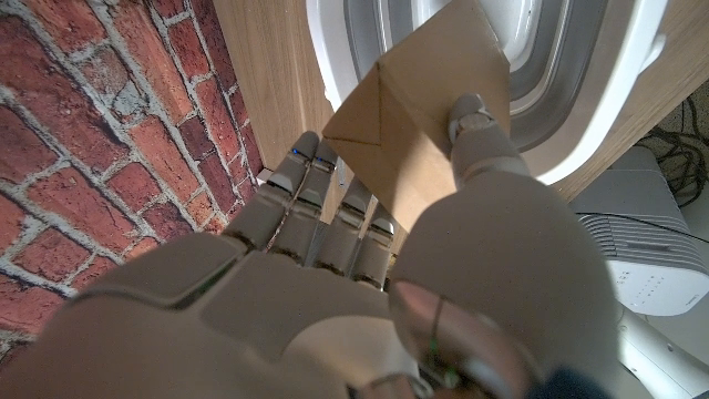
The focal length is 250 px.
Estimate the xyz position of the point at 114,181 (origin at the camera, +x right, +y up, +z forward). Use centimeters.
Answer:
(-40.8, 4.2, 41.2)

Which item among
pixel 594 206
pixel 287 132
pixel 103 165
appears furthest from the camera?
pixel 594 206

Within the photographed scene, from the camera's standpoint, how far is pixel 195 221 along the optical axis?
604 mm

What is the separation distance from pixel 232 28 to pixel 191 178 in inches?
11.81

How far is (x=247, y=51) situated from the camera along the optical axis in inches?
19.80

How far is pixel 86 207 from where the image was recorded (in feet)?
1.275

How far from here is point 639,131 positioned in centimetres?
33.2

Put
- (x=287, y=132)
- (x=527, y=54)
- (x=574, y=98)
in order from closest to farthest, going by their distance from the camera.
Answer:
1. (x=574, y=98)
2. (x=527, y=54)
3. (x=287, y=132)

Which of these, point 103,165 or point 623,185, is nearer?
point 103,165

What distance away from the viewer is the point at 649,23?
14.0cm

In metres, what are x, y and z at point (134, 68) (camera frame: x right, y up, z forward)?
(-0.346, 0.200, 0.380)

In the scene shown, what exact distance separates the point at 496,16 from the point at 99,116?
0.560m

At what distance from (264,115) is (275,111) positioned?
0.148 ft

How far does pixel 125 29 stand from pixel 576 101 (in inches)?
22.05

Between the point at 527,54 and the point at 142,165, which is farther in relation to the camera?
the point at 142,165

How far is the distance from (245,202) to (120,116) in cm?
39.5

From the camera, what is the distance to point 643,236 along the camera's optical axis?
82.6 cm

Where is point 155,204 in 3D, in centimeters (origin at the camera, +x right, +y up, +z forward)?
(-40.6, 0.7, 49.2)

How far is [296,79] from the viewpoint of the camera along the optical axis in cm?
50.0

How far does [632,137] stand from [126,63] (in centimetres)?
73.2

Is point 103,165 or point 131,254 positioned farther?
point 131,254

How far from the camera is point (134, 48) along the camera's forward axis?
1.220ft

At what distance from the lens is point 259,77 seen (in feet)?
1.752
